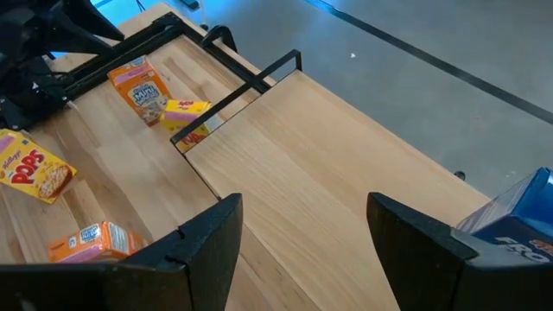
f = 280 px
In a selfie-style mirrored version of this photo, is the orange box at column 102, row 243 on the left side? No
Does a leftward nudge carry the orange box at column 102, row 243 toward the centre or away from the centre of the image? Away from the centre
